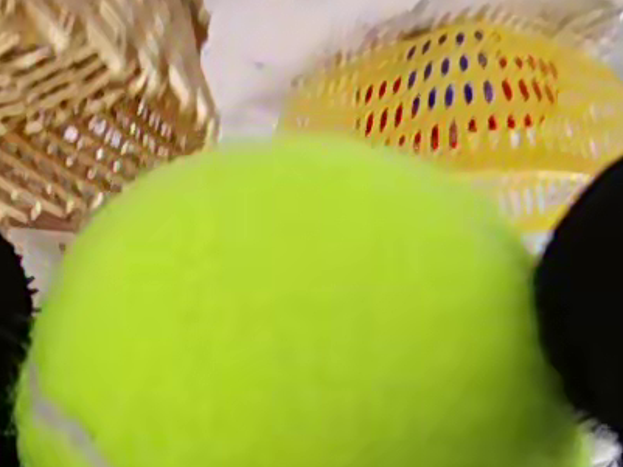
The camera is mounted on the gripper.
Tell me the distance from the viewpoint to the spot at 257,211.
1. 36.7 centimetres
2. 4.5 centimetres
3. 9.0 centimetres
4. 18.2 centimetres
3
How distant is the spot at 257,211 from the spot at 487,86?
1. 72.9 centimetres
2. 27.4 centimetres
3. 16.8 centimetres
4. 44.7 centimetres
2
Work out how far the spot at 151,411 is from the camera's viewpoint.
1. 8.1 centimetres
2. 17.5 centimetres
1
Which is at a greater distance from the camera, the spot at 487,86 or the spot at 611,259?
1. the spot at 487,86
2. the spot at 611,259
1
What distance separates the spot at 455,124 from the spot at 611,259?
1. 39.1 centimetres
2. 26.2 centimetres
2
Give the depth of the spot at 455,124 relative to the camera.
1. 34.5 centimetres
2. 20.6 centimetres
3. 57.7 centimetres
1
